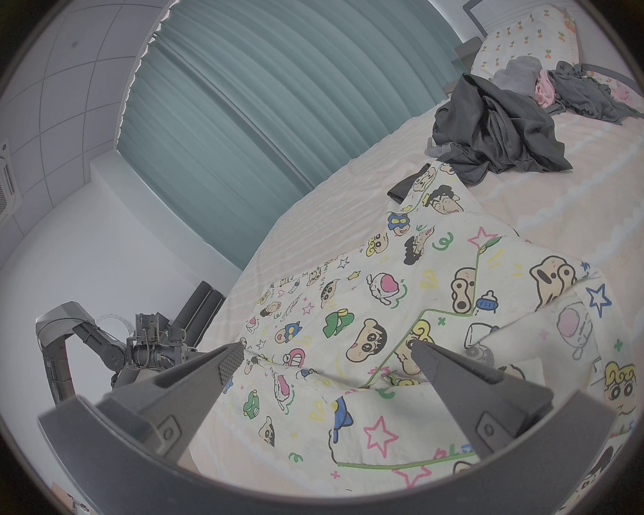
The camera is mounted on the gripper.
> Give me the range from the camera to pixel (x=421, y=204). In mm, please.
240 mm
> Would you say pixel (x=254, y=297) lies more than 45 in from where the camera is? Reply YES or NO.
NO
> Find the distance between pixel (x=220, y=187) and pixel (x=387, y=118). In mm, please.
1654 mm
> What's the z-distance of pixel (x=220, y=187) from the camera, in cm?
163.3 cm
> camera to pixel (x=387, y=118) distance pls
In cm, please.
105.8 cm
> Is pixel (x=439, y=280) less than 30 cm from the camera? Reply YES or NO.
YES
